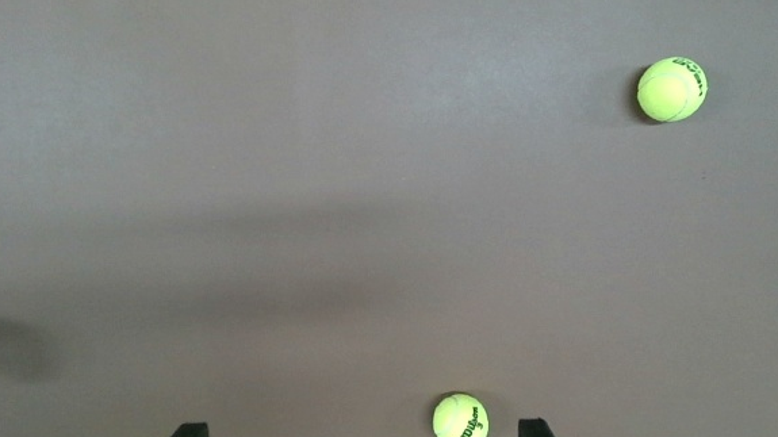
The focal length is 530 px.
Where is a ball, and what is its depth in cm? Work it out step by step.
Pixel: (671, 87)
Edge pixels: (672, 57), (672, 121)
Apparent span = 121 - 57 = 64 px
Real span ≈ 6.5 cm
Depth = focal length * real span / apparent span = 530 * 6.5 / 64 = 53.8 cm
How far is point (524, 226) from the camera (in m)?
0.62
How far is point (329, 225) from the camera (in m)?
0.63
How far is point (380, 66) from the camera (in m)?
0.59
